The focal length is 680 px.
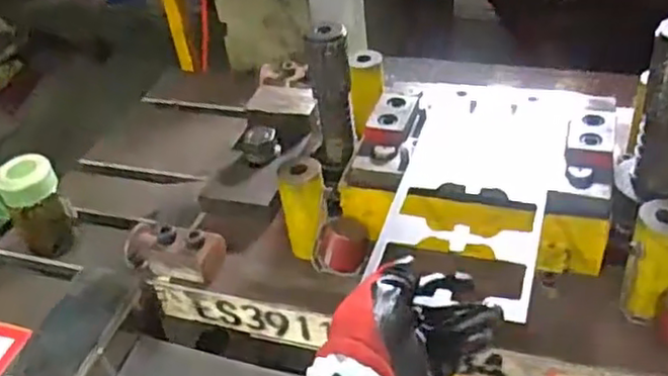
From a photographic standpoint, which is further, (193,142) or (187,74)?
(187,74)

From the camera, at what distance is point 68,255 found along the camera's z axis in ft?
3.107

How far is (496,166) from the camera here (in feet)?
1.976

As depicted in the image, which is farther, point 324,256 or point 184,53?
point 184,53

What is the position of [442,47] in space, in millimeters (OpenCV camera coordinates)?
(396, -514, 2482)

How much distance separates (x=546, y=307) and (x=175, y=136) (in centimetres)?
75.3

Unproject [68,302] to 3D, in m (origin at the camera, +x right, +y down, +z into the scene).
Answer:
(-0.246, 0.106, 0.632)

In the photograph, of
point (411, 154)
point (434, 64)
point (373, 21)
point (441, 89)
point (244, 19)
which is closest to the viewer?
point (411, 154)

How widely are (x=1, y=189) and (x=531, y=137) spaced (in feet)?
2.036

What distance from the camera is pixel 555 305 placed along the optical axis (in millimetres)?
582

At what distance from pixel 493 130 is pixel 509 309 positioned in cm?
22.3

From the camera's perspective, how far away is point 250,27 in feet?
3.811

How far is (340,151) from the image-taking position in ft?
2.242

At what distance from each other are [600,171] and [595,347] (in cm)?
15.0

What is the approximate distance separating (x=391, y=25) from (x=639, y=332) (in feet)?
5.995

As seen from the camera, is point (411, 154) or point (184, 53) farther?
point (184, 53)

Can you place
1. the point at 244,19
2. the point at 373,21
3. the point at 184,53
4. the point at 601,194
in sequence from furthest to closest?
1. the point at 373,21
2. the point at 184,53
3. the point at 244,19
4. the point at 601,194

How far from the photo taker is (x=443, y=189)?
585 mm

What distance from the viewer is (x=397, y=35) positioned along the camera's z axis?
2291mm

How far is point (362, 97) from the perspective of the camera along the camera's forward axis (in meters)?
0.761

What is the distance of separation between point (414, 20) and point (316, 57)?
174.6cm

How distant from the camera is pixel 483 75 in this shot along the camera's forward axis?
1569 mm

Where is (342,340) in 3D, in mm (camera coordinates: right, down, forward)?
(5, 94, 422)
